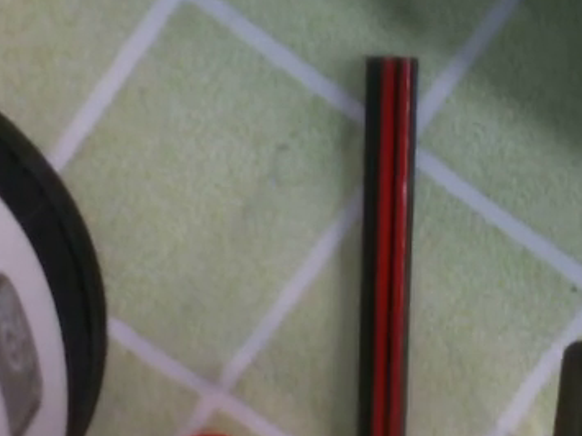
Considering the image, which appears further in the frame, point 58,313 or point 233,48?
point 233,48

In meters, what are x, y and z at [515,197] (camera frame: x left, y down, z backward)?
(-0.034, -0.003, -0.148)

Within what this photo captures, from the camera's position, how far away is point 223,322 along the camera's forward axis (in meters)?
0.149

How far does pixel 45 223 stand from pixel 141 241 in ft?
0.068

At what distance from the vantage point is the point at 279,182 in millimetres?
146

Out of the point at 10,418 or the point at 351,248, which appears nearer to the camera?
the point at 10,418

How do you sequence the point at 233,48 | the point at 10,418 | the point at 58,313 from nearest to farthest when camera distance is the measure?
the point at 10,418 < the point at 58,313 < the point at 233,48

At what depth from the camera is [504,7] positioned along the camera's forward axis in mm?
143

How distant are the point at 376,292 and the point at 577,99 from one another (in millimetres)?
41

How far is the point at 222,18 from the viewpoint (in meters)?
0.142

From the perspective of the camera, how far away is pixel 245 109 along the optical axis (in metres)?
0.144

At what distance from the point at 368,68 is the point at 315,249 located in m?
0.028

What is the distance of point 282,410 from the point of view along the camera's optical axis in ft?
0.498

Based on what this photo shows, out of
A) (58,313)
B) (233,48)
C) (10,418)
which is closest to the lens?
(10,418)

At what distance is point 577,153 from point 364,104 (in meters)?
0.033

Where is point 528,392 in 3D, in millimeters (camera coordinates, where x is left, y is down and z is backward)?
(-37, 27, -153)

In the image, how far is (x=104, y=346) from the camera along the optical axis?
14.7 cm

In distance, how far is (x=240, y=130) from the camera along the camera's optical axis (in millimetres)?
145

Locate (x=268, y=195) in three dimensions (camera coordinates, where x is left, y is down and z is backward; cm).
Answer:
(0.3, -0.3, -14.6)

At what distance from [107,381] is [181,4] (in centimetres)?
5.7

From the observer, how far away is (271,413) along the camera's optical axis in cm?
15.2

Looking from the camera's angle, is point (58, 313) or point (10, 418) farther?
point (58, 313)
